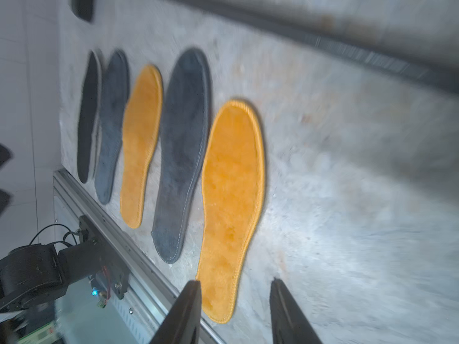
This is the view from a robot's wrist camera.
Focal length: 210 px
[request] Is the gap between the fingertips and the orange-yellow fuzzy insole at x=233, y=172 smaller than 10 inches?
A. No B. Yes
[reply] B. Yes
